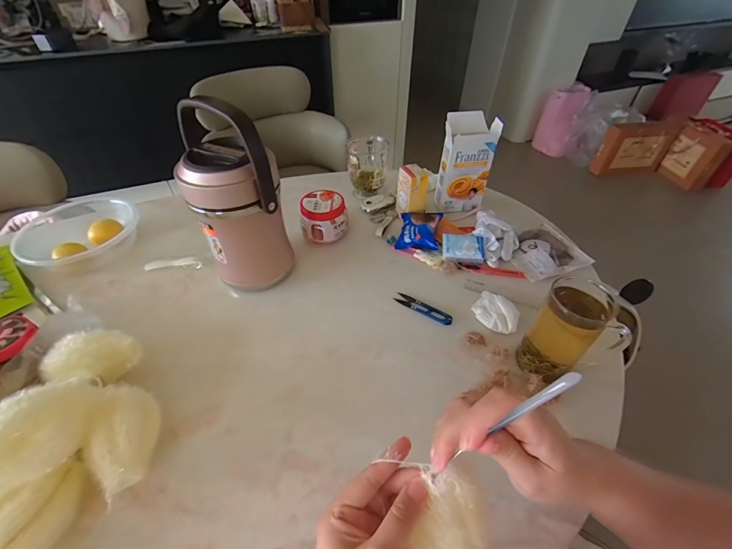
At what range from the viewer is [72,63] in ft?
3.870

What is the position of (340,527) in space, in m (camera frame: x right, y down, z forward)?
(-0.018, 0.178, 0.236)

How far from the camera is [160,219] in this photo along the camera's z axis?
72.0cm

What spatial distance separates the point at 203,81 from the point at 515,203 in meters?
1.180

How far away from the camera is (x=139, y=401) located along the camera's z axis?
39.4cm

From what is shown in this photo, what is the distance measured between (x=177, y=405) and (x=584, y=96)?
9.289ft

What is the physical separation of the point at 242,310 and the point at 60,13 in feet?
5.518

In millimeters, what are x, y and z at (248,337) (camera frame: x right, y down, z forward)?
(-180, 97, 516)

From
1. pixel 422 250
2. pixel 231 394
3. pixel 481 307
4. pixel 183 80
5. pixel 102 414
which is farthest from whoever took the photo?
pixel 183 80

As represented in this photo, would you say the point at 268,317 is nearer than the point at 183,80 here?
Yes

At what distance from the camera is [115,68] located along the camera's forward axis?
124.3 centimetres

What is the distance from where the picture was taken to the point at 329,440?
16.03 inches

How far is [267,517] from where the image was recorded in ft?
1.160

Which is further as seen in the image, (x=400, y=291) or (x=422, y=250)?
(x=422, y=250)

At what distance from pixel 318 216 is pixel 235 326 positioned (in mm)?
246

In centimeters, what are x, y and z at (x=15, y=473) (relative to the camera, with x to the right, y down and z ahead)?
(-32.1, 18.3, 30.8)

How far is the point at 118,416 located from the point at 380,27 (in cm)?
191.1

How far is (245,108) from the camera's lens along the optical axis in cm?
135.4

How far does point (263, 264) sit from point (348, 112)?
5.620 feet

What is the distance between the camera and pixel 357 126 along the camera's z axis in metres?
2.036

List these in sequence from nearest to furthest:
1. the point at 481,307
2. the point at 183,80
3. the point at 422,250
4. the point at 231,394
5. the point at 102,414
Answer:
the point at 102,414, the point at 231,394, the point at 481,307, the point at 422,250, the point at 183,80

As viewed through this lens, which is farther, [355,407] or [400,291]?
[400,291]

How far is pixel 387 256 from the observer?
2.095 ft
